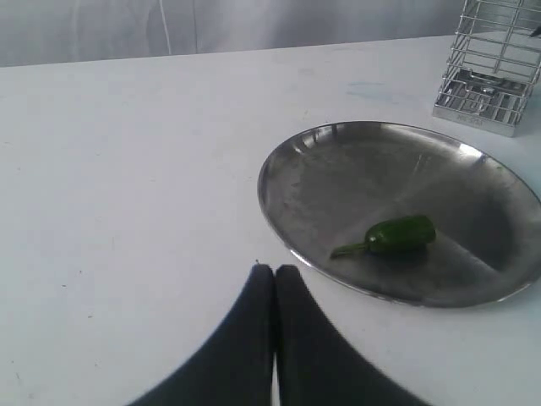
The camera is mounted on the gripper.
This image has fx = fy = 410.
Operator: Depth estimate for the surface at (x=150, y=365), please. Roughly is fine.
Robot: roughly 0.25m
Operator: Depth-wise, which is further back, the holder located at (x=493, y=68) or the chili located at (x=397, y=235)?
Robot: the holder
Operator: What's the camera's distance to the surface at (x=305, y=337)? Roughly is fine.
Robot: roughly 0.08m
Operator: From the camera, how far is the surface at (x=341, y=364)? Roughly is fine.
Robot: roughly 0.07m
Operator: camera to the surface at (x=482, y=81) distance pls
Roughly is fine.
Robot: roughly 0.63m
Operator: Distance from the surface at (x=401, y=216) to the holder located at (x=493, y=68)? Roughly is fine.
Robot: roughly 0.43m
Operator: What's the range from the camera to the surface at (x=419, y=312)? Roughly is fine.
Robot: roughly 0.29m
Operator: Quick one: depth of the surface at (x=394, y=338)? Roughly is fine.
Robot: roughly 0.27m
